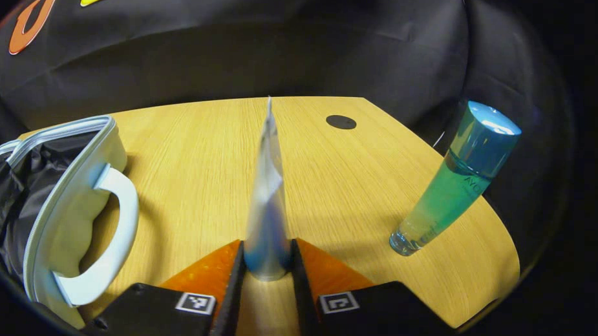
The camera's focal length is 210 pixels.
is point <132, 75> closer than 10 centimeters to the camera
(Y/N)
N.
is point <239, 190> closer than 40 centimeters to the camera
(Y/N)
Y.
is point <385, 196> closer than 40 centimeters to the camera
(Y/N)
Y.
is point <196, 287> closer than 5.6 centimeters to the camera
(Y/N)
N.
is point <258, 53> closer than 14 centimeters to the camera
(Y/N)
N.
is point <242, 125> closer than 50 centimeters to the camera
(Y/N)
Y.
